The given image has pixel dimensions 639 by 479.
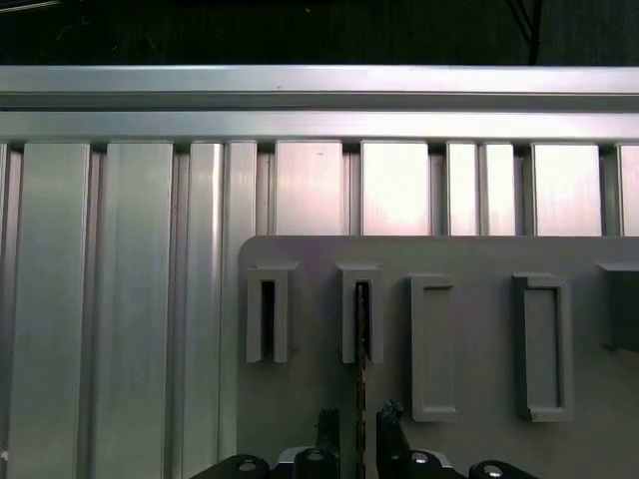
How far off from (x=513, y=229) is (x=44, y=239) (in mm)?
213

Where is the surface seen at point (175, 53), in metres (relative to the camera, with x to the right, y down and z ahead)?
(-0.360, -0.482, 0.988)

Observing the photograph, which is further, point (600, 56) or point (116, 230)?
point (600, 56)

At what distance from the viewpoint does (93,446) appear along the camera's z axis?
17.5cm

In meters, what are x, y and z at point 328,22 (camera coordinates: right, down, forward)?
(0.027, -0.563, 0.994)

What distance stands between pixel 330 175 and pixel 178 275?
0.08 m

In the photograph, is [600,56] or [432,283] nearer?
[432,283]

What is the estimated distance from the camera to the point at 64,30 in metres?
0.98

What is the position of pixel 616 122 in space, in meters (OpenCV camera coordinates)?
(0.138, -0.057, 0.182)

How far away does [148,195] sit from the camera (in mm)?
180

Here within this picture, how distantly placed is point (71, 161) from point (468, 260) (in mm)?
184

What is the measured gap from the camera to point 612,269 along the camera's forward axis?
0.17m

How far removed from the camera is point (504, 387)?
0.557ft

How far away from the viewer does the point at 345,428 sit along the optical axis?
0.16 meters

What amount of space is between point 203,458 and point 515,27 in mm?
1194

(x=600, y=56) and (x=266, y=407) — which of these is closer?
(x=266, y=407)

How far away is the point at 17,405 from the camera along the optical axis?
0.17 meters

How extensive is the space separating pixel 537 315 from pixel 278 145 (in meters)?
0.13

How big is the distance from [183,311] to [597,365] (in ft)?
0.60

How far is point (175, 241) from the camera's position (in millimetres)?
180

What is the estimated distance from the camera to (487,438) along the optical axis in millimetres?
169
